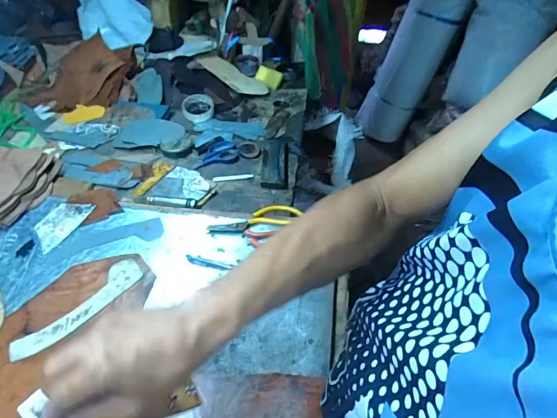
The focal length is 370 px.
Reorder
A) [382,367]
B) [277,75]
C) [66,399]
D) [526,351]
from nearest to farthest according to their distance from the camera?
[526,351], [66,399], [382,367], [277,75]

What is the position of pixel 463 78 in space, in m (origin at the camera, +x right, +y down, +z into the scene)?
(0.849, -0.606, 1.750)

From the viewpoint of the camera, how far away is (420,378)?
0.268m

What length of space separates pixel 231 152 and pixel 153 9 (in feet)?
2.033

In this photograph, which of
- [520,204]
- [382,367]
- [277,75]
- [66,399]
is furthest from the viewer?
[277,75]

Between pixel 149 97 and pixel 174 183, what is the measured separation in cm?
33.1

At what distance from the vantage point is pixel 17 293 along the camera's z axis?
1.928ft

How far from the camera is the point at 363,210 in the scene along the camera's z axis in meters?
0.376

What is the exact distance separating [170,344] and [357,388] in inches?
7.10

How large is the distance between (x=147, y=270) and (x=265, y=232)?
209 millimetres

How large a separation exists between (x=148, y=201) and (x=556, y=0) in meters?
1.824

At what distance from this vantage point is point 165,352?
28.5cm

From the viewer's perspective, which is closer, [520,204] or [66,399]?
[520,204]

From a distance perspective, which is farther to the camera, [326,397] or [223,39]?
[223,39]

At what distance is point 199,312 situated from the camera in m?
0.312

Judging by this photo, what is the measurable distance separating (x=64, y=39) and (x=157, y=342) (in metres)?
1.413

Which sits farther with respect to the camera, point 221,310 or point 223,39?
point 223,39

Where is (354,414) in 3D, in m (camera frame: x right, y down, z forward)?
(0.070, 0.193, 0.370)

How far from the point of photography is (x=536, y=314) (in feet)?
0.658

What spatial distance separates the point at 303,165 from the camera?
3.545ft

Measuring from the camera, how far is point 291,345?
0.532m

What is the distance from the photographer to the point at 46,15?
48.23 inches

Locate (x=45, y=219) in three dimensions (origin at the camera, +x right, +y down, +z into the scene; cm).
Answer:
(-44.9, 2.0, 68.8)
